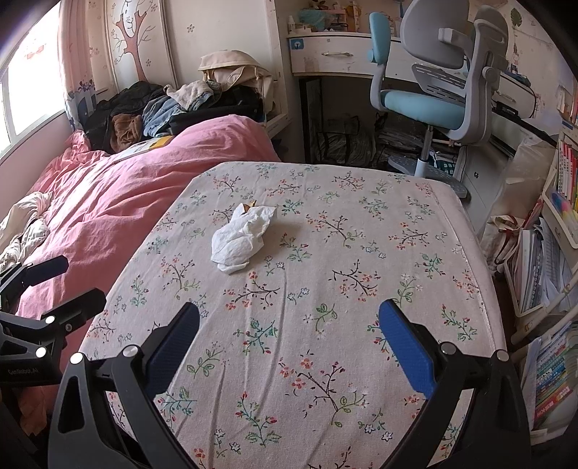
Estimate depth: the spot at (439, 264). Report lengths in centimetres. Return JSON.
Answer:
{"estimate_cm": 22.9}
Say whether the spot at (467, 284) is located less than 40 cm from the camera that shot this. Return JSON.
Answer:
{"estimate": true}
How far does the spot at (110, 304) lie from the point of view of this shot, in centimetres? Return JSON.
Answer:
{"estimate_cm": 22.1}
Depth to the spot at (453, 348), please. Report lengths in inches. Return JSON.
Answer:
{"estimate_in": 2.2}
